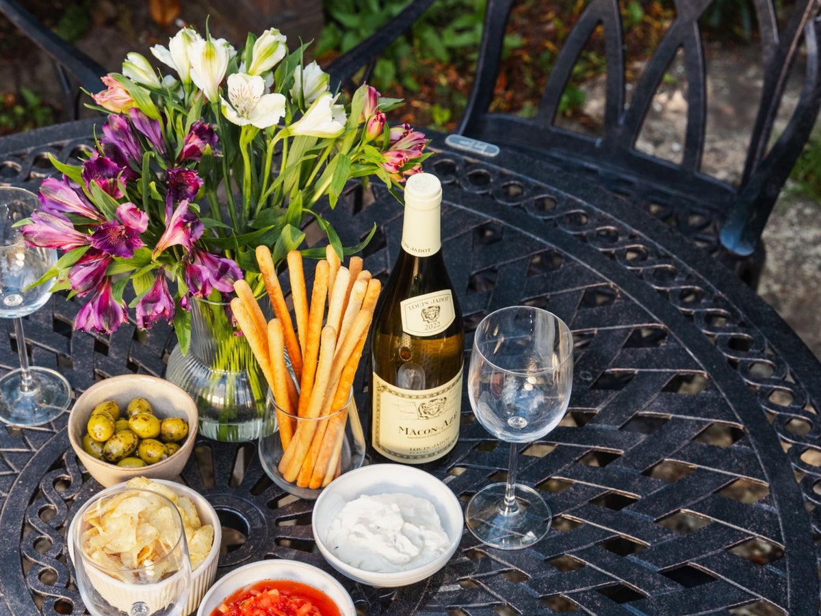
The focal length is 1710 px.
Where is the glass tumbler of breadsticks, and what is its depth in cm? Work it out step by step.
Position in the image: (310, 367)
Opposite edges: (308, 497), (329, 248)
Apparent size = sqrt((329 - 308)^2 + (497 - 248)^2) = 250 px
Actual size: about 21.9 cm
Distance = focal length * actual size / apparent size = 1710 * 21.9 / 250 = 149.8 cm
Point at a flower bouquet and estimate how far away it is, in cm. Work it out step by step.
Position in the image: (210, 198)
Opposite edges: (105, 334), (305, 47)
Apparent size = sqrt((305 - 105)^2 + (334 - 47)^2) = 350 px
Actual size: about 29.2 cm
Distance = focal length * actual size / apparent size = 1710 * 29.2 / 350 = 142.7 cm
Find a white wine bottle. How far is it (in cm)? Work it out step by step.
Position in the image: (417, 340)
Opposite edges: (413, 463), (423, 174)
Apparent size = sqrt((423 - 413)^2 + (463 - 174)^2) = 289 px
Actual size: about 26.8 cm
Distance = focal length * actual size / apparent size = 1710 * 26.8 / 289 = 158.6 cm
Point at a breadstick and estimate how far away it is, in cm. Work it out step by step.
Position in the image: (331, 390)
Opposite edges: (302, 486), (374, 279)
Apparent size = sqrt((374 - 302)^2 + (486 - 279)^2) = 219 px
Actual size: about 19.3 cm
Distance = focal length * actual size / apparent size = 1710 * 19.3 / 219 = 150.7 cm
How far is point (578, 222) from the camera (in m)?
1.865
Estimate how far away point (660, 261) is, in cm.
181.3
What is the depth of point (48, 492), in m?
1.557
